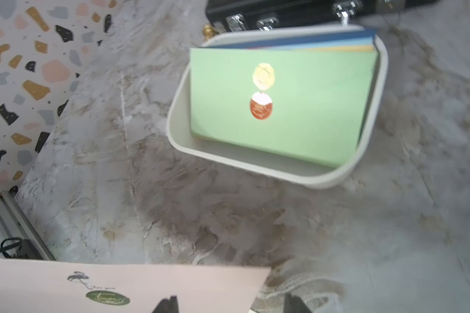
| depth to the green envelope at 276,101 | 28.5 centimetres |
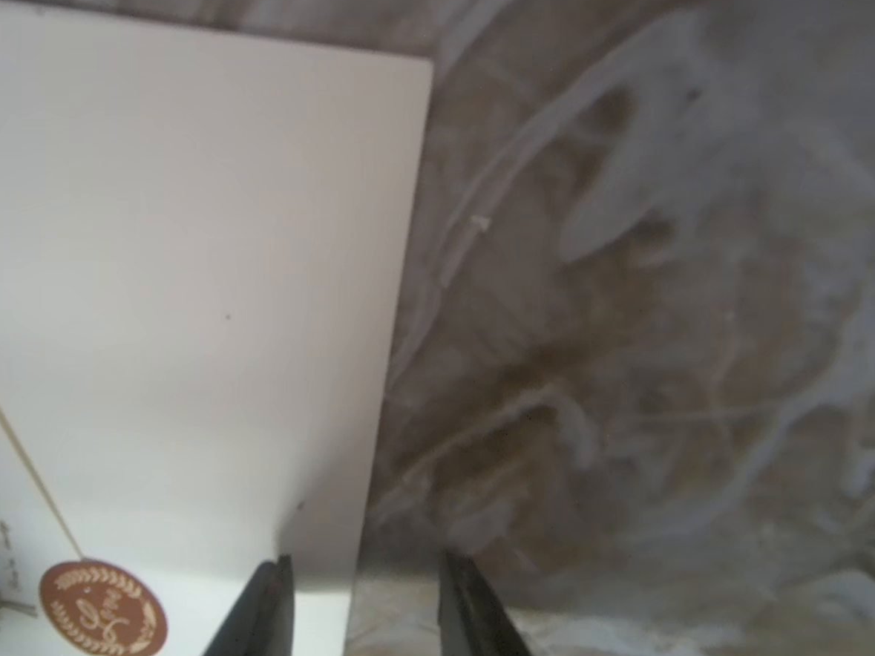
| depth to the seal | 11.2 centimetres |
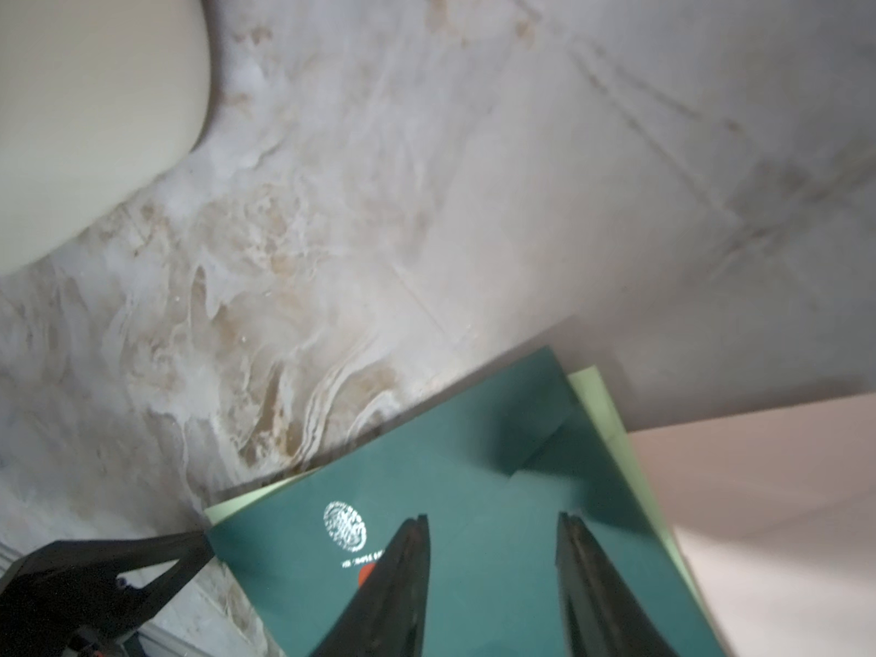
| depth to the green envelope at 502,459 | 11.0 centimetres |
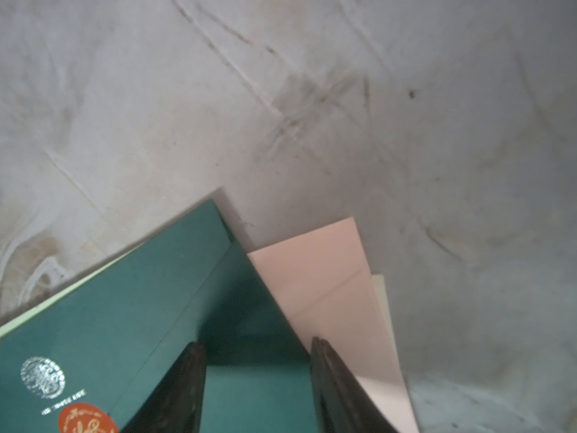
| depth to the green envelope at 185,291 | 9.2 centimetres |
